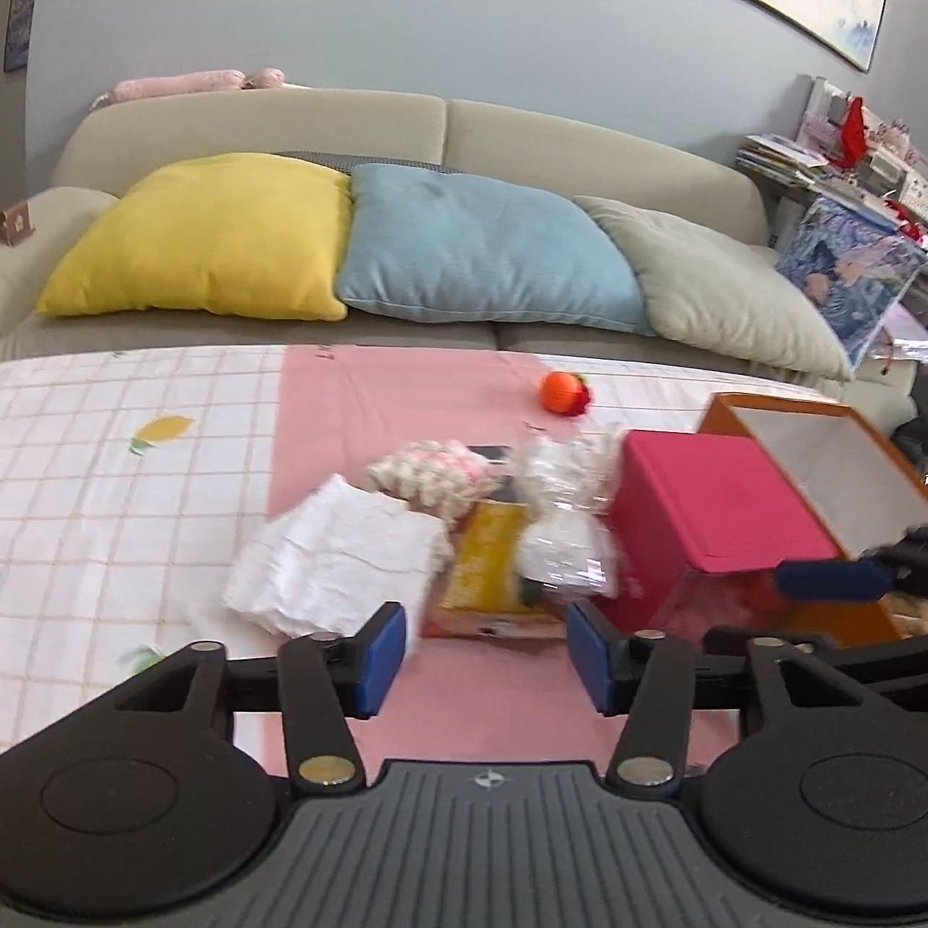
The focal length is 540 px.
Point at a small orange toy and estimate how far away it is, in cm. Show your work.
Pixel: (564, 394)
Edge pixels: (540, 388), (592, 399)
Apparent size = √((592 - 540)² + (399 - 388)²) = 53 px
Real size ≈ 5.3 cm
Distance from the camera = focal length · real size / apparent size = 540 · 5.3 / 53 = 54.0 cm
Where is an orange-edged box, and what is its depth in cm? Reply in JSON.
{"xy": [866, 495], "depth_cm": 45.7}
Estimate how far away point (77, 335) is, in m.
0.518
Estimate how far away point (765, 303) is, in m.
0.725
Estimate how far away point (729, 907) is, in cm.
3.6
